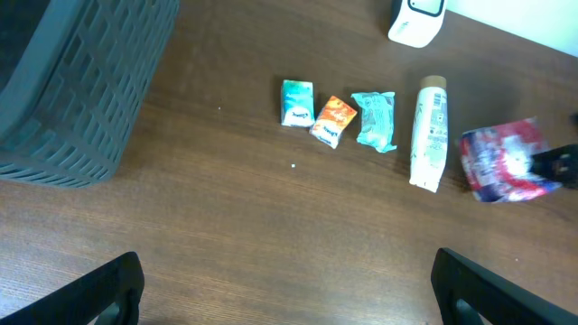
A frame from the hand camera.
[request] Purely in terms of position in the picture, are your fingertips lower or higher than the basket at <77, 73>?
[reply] lower
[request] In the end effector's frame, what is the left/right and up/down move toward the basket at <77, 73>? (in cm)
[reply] left: 16.9 and up: 3.4
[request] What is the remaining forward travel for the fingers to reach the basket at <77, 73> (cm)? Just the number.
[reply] 16.8
